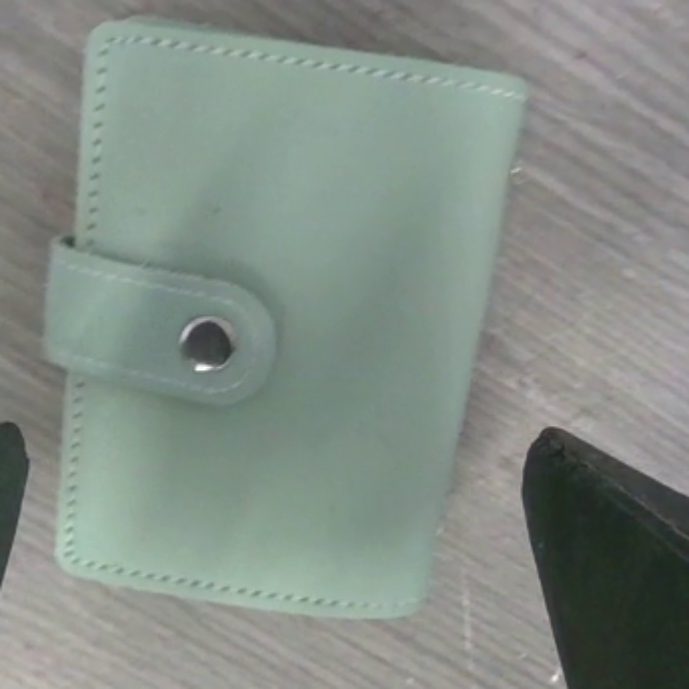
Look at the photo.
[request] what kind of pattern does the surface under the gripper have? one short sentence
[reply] It has a streaky wood-grain pattern.
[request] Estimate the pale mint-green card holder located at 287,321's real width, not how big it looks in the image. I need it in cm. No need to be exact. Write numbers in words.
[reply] Eight centimetres.
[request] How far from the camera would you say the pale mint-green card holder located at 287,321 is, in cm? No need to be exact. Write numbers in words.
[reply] Sixteen centimetres.
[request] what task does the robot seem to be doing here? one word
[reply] Grasping
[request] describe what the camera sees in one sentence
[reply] A closed light green wallet-like case with a snap strap lies on a grayish wood-grain surface, with dark gripper fingers at the left and right edges.
